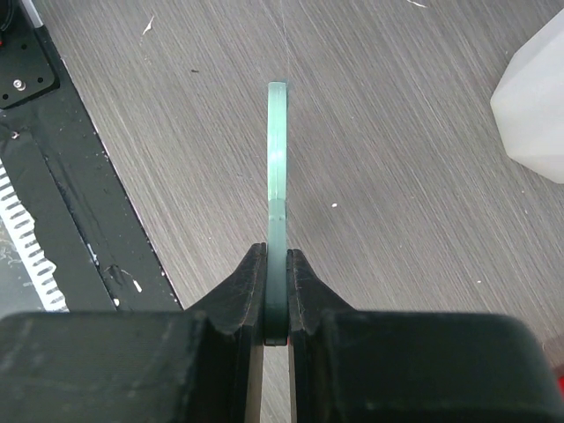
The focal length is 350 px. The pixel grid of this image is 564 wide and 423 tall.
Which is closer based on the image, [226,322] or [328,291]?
[226,322]

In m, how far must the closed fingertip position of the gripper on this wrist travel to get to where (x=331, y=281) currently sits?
0.225

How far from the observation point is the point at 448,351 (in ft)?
0.106

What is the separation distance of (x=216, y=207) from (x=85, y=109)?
177 millimetres

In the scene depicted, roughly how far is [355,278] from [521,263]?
0.178 m

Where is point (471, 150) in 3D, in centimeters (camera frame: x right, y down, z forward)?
(20.2, -6.5, 36.7)

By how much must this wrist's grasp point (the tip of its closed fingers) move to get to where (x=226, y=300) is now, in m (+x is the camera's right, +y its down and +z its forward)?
(-0.011, 0.004, -0.063)

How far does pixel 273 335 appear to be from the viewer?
121 millimetres

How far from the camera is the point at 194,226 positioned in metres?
0.362

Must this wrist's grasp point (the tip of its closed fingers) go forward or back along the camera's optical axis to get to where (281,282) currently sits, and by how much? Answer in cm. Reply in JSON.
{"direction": "back", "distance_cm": 2.4}

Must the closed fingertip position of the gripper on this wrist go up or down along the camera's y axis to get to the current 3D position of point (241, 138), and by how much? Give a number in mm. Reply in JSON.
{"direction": "up", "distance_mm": 95}

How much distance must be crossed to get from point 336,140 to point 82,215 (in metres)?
0.280

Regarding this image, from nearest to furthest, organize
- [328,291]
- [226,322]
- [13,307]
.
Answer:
[226,322]
[328,291]
[13,307]

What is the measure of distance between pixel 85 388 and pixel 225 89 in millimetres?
371

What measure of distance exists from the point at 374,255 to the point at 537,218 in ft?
0.590

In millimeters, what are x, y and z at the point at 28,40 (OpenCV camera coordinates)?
(-270, -181, 363)

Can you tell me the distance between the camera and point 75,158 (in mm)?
363

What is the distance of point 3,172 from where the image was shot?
1.183 ft

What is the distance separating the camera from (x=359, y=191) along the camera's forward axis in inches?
14.35

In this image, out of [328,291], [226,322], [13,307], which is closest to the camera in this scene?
[226,322]

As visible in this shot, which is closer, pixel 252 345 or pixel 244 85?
pixel 252 345

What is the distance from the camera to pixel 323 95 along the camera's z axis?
1.209 ft

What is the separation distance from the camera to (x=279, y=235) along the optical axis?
0.475 ft

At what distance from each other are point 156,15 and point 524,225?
0.456 metres

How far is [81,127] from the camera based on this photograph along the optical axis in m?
0.365

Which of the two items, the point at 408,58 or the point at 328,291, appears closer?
the point at 328,291

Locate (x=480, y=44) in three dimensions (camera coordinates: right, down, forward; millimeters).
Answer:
(215, -182, 372)
